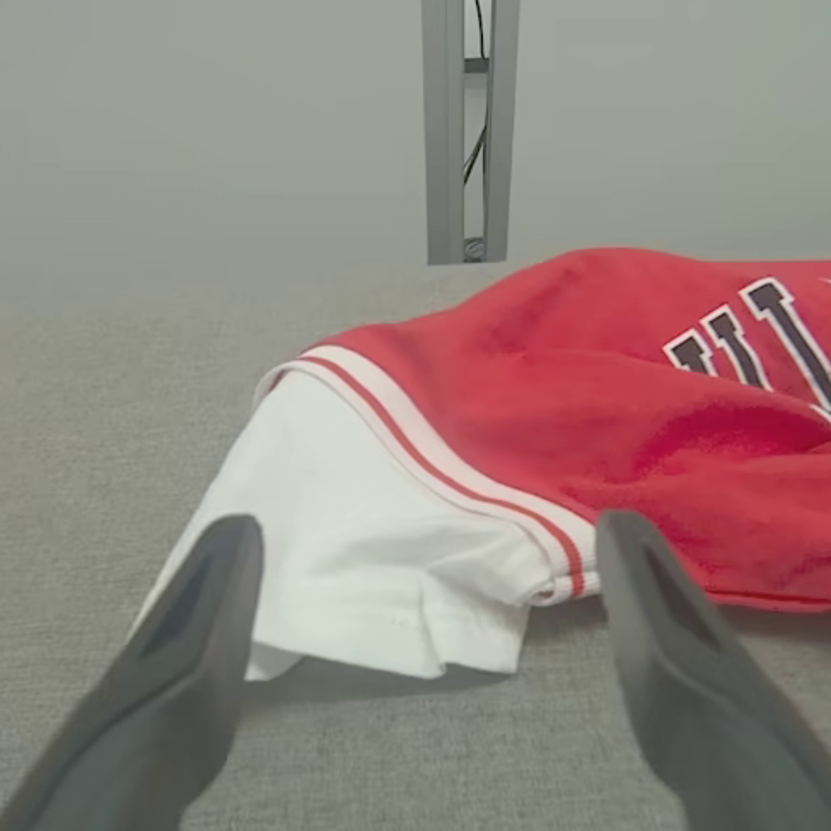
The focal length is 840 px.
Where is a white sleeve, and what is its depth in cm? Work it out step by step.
Pixel: (403, 579)
Edges: (216, 478), (474, 668)
Size in pixels = sqrt((474 - 216)**2 + (668 - 478)**2) = 320 px
Physical size ~ 8.2 cm
Distance from the camera = focal length * physical size / size in pixels = 840 * 8.2 / 320 = 21.5 cm
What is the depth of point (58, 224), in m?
0.681
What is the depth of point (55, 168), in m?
0.654
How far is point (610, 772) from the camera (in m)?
0.185
